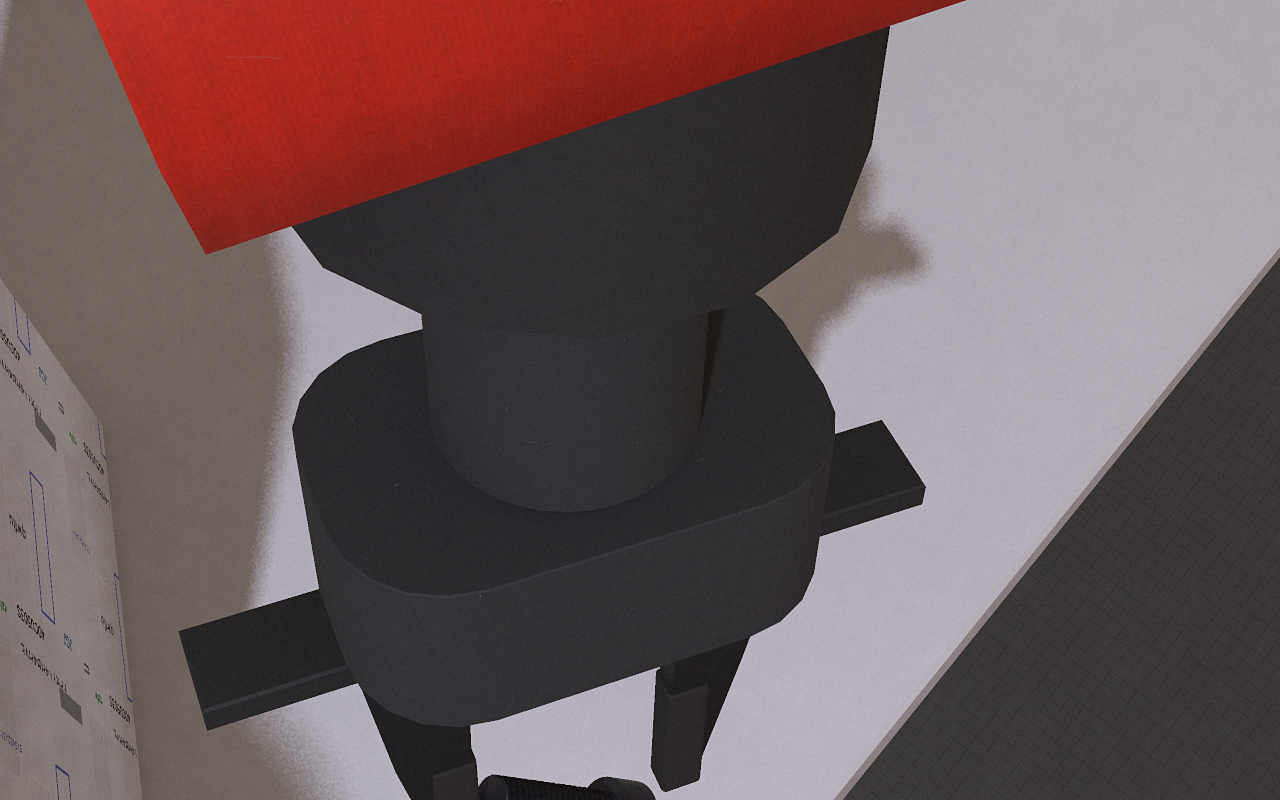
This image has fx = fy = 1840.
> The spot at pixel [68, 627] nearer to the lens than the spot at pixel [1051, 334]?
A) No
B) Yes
B
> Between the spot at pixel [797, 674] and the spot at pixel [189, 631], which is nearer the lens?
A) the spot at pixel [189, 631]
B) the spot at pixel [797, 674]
A
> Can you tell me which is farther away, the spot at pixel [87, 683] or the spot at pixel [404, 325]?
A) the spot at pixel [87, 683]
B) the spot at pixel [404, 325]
B
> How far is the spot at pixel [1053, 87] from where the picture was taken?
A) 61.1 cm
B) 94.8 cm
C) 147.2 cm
A
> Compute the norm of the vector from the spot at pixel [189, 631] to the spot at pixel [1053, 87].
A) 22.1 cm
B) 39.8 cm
B
